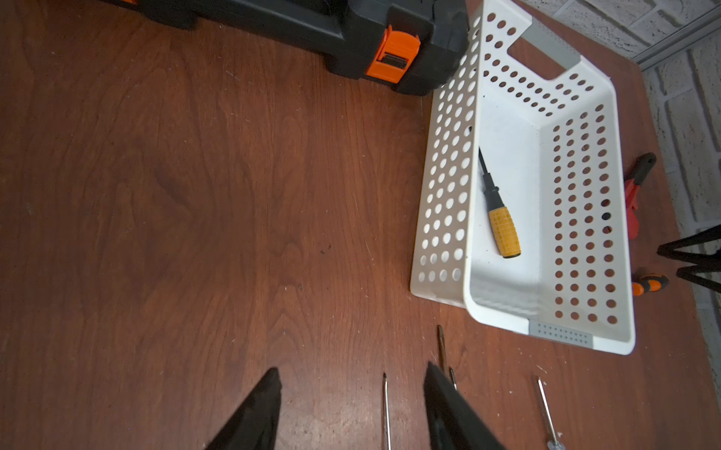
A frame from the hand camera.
### Tell me the distance between the spot at (202, 349) and the spot at (515, 30). In centimetres, please. Just the number.
41.8

### Estimate depth: the spot at (202, 349). In centimetres, please. Just the number.
18.4

### Give me the range from the camera to the spot at (510, 378). In centimetres, please. Just the number.
28.1

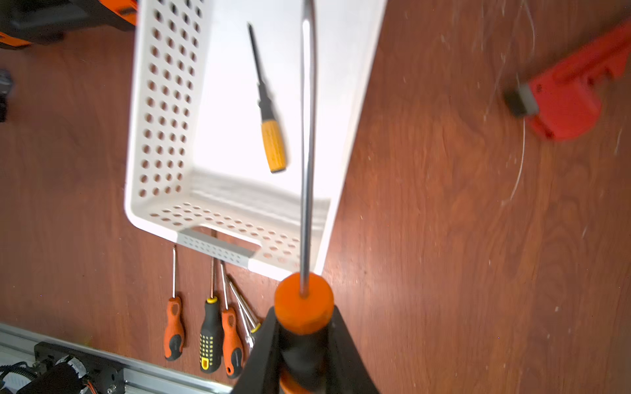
### Tell me the distance between the spot at (403, 39) and the spot at (497, 145). In centimetres, please. Just the number.
13.6

### Estimate depth: the spot at (158, 107). In centimetres, please. Just the number.
23.1

### Give me the range from the camera to the spot at (403, 39). In centimetres, please. Just the number.
22.3

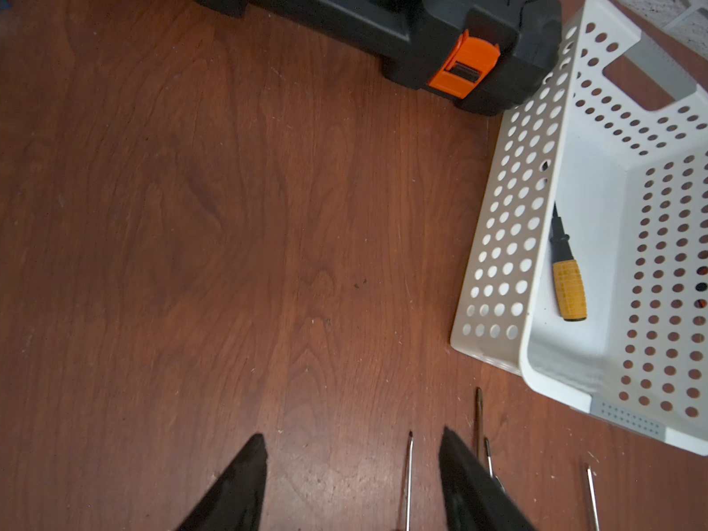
### Tell me the distance between the spot at (250, 388) and the spot at (170, 513). In centimetres, please. Just the number.
7.9

### Estimate depth: the spot at (239, 498). In centimetres, please. Just the number.
7.0

### Give me the range from the camera to the spot at (269, 52). In centimetres, please. Just the number.
23.8

